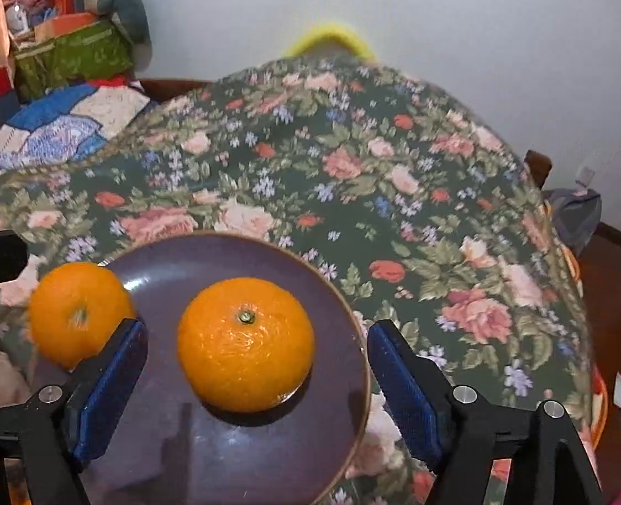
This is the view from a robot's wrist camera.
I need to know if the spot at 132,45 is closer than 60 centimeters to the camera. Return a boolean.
false
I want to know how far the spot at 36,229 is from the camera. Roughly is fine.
about 22 centimeters
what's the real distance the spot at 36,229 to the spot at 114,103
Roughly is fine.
about 73 centimeters
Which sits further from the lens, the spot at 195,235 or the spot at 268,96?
the spot at 268,96
